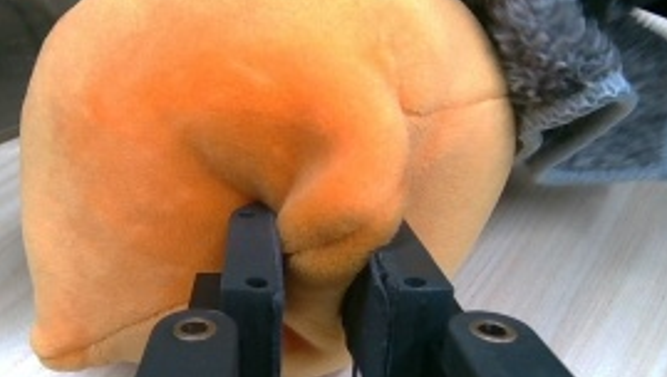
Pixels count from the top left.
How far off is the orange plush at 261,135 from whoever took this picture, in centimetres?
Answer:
9.5
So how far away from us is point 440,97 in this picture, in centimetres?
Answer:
12.3
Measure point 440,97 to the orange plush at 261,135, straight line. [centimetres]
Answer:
4.7
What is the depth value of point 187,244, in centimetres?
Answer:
10.6
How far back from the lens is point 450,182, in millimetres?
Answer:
115
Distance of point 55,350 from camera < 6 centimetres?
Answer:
No
